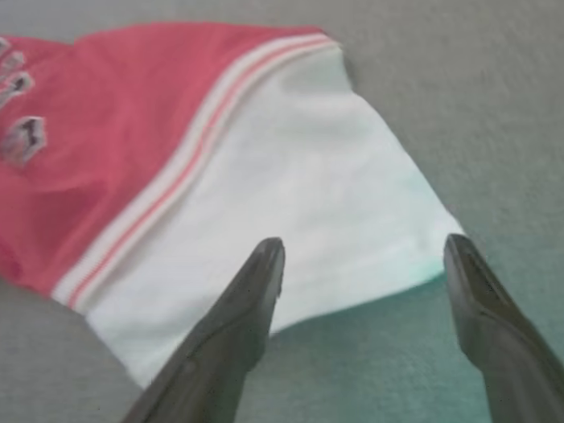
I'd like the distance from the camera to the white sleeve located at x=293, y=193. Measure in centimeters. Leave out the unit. 16.5
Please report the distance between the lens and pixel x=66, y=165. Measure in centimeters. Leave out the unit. 20.4
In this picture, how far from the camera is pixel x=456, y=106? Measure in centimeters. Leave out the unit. 16.3
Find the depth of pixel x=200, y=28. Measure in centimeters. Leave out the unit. 20.7
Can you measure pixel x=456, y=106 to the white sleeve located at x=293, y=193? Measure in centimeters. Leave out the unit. 8.1
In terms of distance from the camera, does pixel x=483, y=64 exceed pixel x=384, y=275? Yes.
